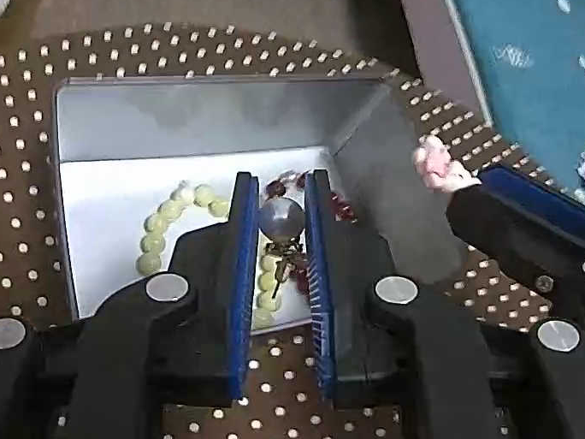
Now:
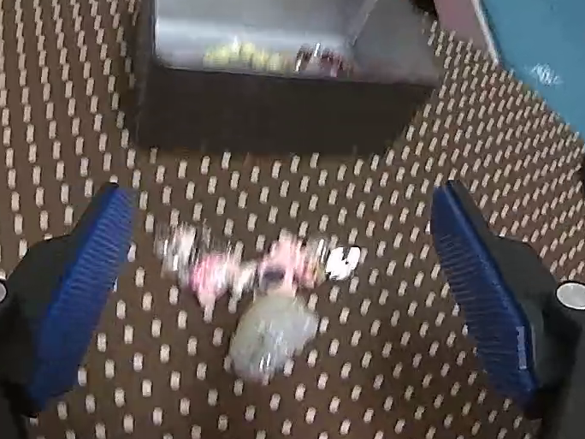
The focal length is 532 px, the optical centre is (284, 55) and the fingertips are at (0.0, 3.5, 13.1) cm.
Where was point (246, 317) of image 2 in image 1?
out of view
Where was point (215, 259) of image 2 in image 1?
out of view
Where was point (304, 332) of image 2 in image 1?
out of view
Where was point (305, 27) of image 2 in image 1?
[275, 141]
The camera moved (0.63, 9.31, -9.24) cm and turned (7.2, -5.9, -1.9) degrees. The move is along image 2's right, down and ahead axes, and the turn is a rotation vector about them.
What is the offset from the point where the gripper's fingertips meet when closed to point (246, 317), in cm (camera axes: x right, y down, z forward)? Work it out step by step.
Same point in image 1: out of view, so can't triangulate
Depth ≈ 20.4 cm
Right of the camera ≈ -1.6 cm
Down from the camera ≈ 11.0 cm
From the fingertips = (right, down, depth) − fingertips = (-1.6, 11.0, 20.4) − (0.0, 3.5, 13.1) = (-1.6, 7.5, 7.3) cm
Between the fingers? no
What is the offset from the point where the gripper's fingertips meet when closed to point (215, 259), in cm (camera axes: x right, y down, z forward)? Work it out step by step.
Same point in image 1: out of view, so can't triangulate
Depth ≈ 21.5 cm
Right of the camera ≈ -3.0 cm
Down from the camera ≈ 8.8 cm
From the fingertips = (right, down, depth) − fingertips = (-3.0, 8.8, 21.5) − (0.0, 3.5, 13.1) = (-3.0, 5.3, 8.4) cm
Between the fingers? no
